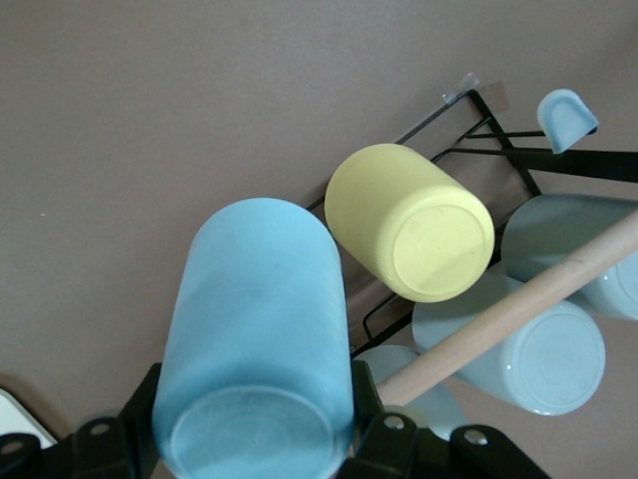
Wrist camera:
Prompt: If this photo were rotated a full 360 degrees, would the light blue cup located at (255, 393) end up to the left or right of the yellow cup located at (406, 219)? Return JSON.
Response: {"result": "left"}

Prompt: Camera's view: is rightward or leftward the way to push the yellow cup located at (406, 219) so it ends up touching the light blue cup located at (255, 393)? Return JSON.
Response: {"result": "leftward"}

